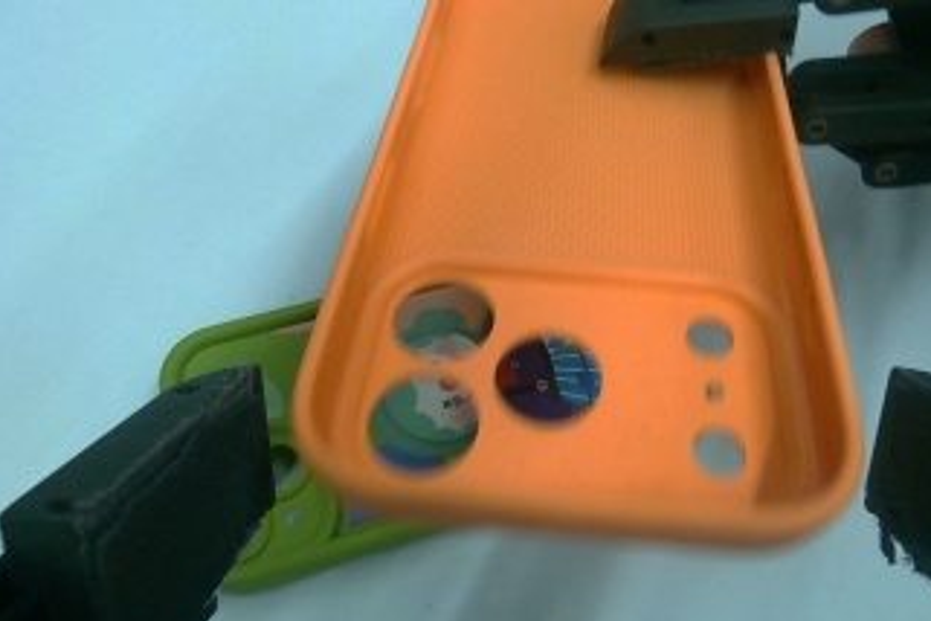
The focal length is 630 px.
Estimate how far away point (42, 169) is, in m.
0.218
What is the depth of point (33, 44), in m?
0.242
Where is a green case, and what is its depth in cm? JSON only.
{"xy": [320, 532], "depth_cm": 16.2}
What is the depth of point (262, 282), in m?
0.205
